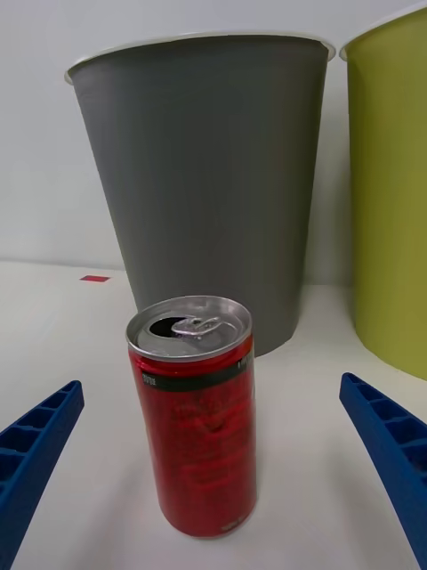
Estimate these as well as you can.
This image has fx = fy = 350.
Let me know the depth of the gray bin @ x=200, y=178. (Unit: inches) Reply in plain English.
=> I'd estimate 8.8 in.
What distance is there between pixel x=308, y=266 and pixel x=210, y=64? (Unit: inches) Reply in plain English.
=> Around 11.4 in, point to point.
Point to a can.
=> x=197, y=415
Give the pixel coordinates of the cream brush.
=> There isn't a cream brush in this view.
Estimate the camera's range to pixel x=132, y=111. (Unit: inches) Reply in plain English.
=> The depth is 8.3 in.
